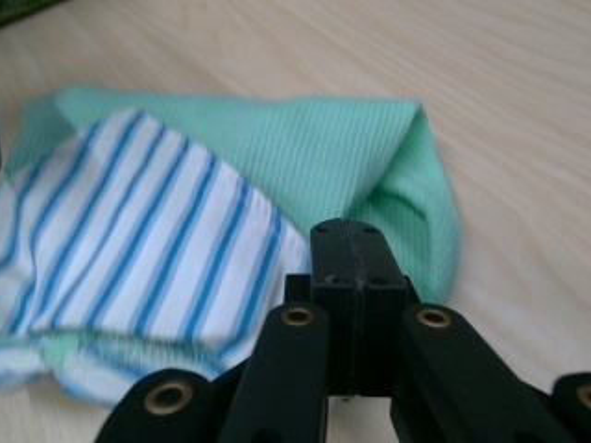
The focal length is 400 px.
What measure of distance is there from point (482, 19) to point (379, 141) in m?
0.12

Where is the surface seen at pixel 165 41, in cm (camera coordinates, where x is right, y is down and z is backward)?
(-7.7, -10.7, -23.9)

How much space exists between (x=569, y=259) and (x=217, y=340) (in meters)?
0.13

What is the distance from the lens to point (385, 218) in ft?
0.49

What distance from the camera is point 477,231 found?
0.15 m

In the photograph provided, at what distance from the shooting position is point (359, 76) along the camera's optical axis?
205 mm

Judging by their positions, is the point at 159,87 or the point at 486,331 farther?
the point at 159,87

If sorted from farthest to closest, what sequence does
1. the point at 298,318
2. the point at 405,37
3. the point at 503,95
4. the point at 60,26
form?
the point at 60,26 > the point at 405,37 > the point at 503,95 > the point at 298,318

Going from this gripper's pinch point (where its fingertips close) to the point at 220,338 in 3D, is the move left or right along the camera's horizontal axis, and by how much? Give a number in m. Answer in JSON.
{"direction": "left", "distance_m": 0.029}

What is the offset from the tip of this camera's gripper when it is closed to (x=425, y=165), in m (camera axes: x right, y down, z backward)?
(0.040, -0.029, -0.044)

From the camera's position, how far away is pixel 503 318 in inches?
5.39

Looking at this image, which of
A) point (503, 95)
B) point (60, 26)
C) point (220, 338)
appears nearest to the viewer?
point (220, 338)

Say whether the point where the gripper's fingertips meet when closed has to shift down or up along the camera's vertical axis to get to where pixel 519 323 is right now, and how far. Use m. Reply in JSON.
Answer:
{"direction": "down", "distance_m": 0.029}

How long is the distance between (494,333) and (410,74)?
13.1 centimetres

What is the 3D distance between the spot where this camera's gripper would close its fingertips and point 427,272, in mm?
45

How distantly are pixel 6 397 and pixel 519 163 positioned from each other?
0.22 metres

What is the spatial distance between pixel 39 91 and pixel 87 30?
56 millimetres

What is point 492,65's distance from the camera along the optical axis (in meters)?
0.20

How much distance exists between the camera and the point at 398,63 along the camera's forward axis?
0.678 ft

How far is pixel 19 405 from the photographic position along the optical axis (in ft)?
0.46

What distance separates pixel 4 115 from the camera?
8.76 inches

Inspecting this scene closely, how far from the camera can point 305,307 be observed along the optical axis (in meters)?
0.07

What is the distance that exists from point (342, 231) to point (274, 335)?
0.120 feet

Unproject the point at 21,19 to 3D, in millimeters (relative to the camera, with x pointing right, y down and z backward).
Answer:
(-186, -137, -274)

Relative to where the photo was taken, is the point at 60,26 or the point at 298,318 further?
the point at 60,26

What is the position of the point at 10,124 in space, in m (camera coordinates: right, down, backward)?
(-0.154, -0.052, -0.218)

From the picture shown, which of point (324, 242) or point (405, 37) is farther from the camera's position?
point (405, 37)
